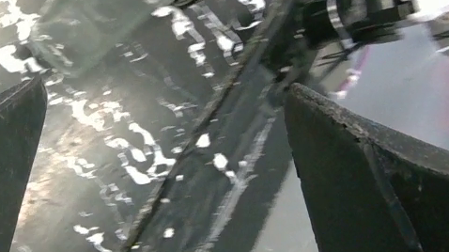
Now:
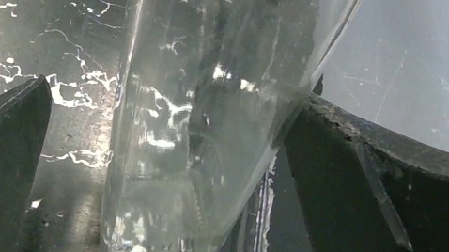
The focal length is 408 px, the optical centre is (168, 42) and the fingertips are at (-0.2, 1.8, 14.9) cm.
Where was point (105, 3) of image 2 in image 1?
[143, 52]
